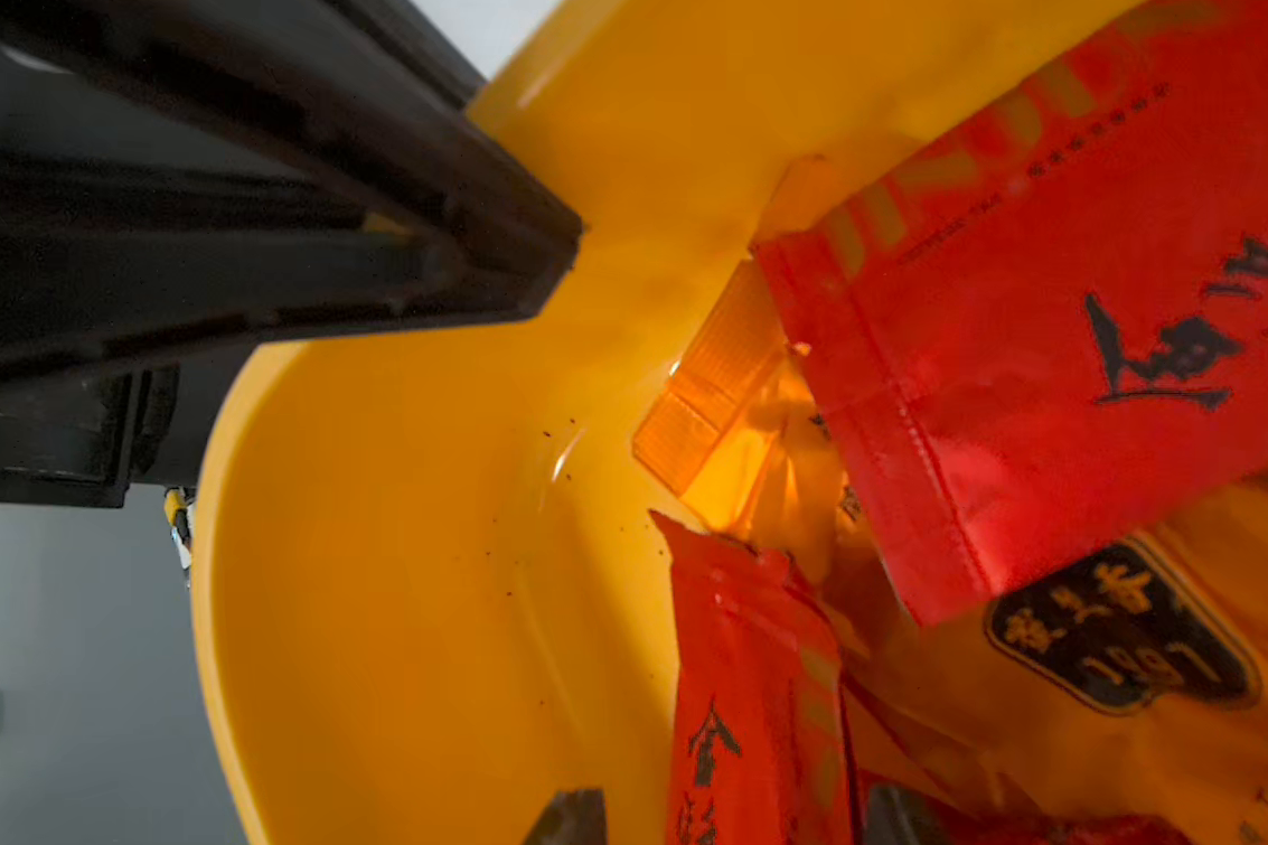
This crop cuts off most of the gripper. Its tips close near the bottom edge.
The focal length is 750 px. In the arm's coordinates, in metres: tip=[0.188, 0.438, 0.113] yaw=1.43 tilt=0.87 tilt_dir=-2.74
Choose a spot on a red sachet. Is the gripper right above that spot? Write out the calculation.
Red sachet: pixel (750, 662)
Spot straight below the gripper: (798, 809)
Offset right in the picture ≈ -0.009 m
Offset up in the picture ≈ 0.018 m
Picture right, in the arm's axes = (cos(yaw), sin(yaw)) = (cos(1.43), sin(1.43)) = (0.140, 0.990)
Picture up, in the arm's axes = (-sin(yaw), cos(yaw)) = (-0.990, 0.140)
Move = offset right · picture right + offset up · picture up = -0.009 · (0.140, 0.990) + 0.018 · (-0.990, 0.140) = (-0.019, -0.006) m
Goal = tip + move = (0.188, 0.438) + (-0.019, -0.006) = (0.169, 0.432) m
Length of the move = √((-0.019)² + (-0.006)²) = 0.01992 m
Lined up (within 0.02 m)? 0.01992 < 0.02, so yes
